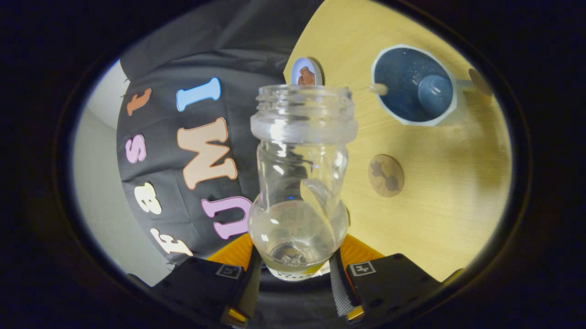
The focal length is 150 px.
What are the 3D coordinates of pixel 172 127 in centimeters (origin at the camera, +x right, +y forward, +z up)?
(-71.5, 60.2, 28.5)

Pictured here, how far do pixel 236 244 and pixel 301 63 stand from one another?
54.5cm

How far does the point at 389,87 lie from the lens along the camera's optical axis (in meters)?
0.176

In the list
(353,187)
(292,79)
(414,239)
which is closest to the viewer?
(414,239)

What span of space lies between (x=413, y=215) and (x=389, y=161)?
12.8cm

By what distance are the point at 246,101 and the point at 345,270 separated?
0.838m

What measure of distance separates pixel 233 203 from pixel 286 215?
0.772 meters

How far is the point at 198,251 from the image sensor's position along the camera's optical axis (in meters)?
0.729

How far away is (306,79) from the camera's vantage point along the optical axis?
386mm

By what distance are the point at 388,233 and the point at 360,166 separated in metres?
0.193

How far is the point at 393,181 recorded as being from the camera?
24.1cm

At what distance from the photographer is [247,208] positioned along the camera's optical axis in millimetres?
770

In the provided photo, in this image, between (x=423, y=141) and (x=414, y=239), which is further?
(x=414, y=239)

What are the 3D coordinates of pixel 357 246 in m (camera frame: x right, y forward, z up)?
(0.045, 0.091, -0.065)

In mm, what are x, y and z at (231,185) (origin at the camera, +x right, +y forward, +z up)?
(-342, 731, -92)

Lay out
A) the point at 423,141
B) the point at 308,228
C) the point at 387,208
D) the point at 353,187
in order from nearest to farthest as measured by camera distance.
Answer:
the point at 308,228 < the point at 423,141 < the point at 387,208 < the point at 353,187

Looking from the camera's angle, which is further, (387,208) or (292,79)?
(292,79)

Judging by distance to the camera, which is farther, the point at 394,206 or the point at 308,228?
the point at 394,206

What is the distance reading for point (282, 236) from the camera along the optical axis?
0.077m

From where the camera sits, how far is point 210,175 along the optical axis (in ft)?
2.285

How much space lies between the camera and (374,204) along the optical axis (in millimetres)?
300

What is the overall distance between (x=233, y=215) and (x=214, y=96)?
2.528ft

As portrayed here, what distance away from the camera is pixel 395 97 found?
6.92 inches
